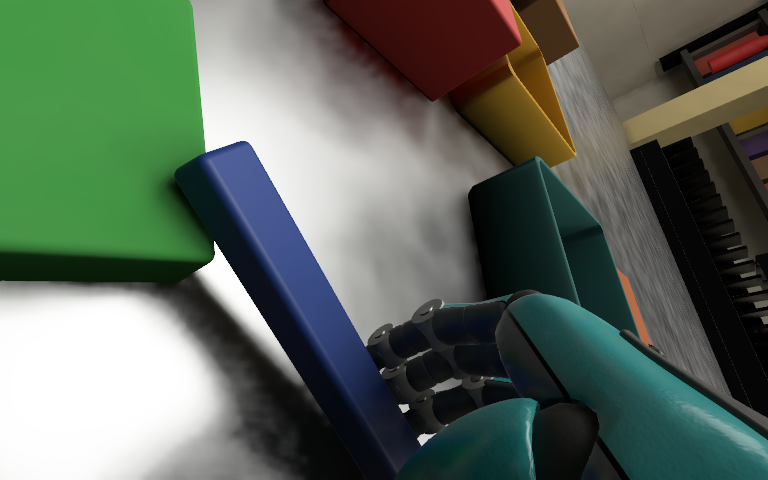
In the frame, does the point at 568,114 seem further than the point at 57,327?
Yes

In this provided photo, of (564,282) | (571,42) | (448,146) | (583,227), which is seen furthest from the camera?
(571,42)

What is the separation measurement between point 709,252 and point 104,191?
2.68 metres

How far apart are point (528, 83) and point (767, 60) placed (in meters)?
3.26

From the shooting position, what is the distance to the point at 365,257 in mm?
148

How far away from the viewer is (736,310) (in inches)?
77.71

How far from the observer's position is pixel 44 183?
0.06 meters

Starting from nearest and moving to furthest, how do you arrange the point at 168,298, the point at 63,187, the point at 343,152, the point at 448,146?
the point at 63,187 < the point at 168,298 < the point at 343,152 < the point at 448,146

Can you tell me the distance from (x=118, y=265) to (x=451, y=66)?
20.2 cm

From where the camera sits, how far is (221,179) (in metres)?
0.08

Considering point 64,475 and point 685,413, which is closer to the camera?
point 685,413

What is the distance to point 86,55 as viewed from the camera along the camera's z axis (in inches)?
2.99

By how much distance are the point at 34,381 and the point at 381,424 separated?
0.07 m

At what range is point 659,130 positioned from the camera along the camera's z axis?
2.82m

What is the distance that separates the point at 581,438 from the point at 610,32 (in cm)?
438.9

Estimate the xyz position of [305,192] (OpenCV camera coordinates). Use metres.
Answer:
(-0.026, -0.016, 0.135)

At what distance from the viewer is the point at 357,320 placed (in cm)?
13.4

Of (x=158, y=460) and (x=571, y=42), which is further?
(x=571, y=42)

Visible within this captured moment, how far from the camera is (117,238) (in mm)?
69

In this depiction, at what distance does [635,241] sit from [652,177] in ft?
5.33

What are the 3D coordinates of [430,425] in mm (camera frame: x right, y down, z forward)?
(14, 54, 118)

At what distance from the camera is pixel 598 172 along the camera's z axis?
798 mm

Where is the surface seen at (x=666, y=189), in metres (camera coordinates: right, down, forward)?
(1.496, -0.267, 2.128)
